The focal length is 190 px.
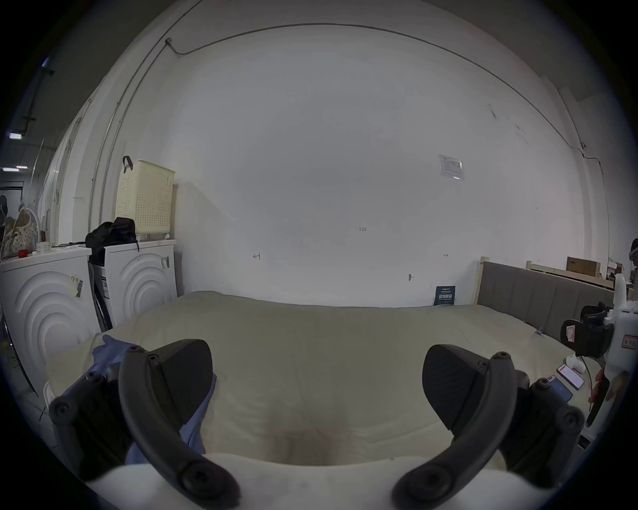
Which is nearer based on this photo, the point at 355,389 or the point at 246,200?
the point at 355,389

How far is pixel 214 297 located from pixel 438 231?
1511 mm

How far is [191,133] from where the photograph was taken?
1.047 metres

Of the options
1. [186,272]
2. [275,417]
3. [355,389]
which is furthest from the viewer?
[186,272]

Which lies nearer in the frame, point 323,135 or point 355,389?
point 355,389

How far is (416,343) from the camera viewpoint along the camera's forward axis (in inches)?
24.95

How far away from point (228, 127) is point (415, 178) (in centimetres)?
133.5

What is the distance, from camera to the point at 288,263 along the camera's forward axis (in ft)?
3.694

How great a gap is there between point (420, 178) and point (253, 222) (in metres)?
1.113

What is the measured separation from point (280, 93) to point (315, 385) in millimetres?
1643

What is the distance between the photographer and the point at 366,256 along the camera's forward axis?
1111 millimetres

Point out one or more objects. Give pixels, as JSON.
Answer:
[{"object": "cream basket", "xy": [145, 196]}]

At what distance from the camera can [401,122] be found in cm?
101.4

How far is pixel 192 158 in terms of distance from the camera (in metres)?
1.071

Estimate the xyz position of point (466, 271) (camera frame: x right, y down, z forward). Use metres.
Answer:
(1.071, 0.113, 1.096)

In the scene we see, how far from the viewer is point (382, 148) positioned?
1.040 metres

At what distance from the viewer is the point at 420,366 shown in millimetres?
489

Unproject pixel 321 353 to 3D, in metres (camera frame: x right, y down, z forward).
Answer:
(0.009, 0.335, 0.594)
